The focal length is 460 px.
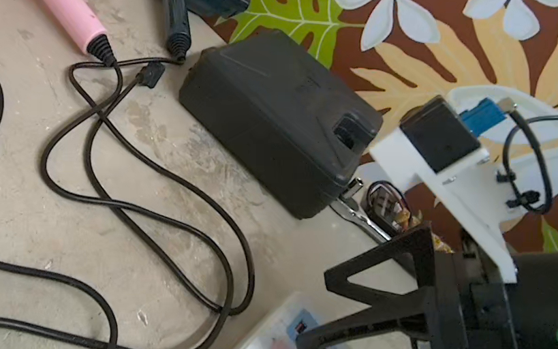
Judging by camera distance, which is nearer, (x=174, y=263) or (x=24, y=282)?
(x=24, y=282)

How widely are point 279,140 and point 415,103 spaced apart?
292 mm

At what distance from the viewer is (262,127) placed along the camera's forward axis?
0.47 metres

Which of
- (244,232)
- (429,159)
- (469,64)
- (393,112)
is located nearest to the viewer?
(429,159)

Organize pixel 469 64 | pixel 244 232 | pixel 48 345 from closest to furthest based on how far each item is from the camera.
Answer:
pixel 48 345 → pixel 244 232 → pixel 469 64

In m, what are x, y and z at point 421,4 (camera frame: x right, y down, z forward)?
(0.169, -0.204, 0.659)

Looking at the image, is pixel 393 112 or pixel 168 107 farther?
pixel 393 112

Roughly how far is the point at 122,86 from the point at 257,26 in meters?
0.36

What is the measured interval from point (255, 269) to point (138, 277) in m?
0.12

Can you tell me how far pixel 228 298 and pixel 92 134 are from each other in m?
0.17

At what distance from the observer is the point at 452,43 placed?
65.9cm

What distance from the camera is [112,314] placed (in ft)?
0.87

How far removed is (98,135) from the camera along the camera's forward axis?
37.6cm

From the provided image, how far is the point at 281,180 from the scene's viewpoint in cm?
48.4

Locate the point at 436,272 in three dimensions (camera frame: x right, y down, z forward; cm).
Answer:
(7.5, 4.7, 27.6)

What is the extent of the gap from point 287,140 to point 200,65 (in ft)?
0.37

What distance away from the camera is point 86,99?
38.2cm

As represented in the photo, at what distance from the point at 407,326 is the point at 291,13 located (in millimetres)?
560

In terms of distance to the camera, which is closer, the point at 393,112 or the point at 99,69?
the point at 99,69

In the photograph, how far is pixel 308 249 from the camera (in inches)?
18.69

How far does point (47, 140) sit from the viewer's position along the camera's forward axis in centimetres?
33.3

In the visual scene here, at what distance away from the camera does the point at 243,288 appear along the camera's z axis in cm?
38.0

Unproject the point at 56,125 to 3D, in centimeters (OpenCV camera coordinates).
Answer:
(-18.4, -3.9, 35.0)
